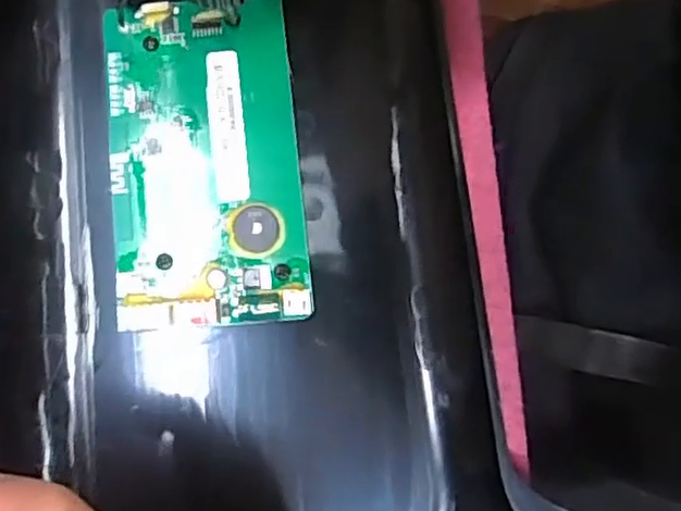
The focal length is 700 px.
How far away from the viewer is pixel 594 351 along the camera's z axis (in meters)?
0.405

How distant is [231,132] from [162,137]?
0.87 inches

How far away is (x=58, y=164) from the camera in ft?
0.708

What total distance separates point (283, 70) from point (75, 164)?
0.247 feet

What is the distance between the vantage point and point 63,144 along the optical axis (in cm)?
21.7

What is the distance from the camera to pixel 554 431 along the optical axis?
43.4 centimetres

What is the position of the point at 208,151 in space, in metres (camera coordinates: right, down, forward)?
(-0.043, -0.034, 0.217)

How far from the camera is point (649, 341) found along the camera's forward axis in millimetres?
398

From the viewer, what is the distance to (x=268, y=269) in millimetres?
216

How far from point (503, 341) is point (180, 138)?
0.391 feet

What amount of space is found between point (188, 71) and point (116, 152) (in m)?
0.036

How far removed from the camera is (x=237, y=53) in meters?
0.220

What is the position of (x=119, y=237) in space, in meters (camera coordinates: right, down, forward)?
(-0.071, -0.006, 0.214)

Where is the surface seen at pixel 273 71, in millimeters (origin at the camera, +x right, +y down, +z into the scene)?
(-23, -62, 223)

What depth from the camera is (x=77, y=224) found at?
216 mm

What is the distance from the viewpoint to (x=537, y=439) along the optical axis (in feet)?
1.442
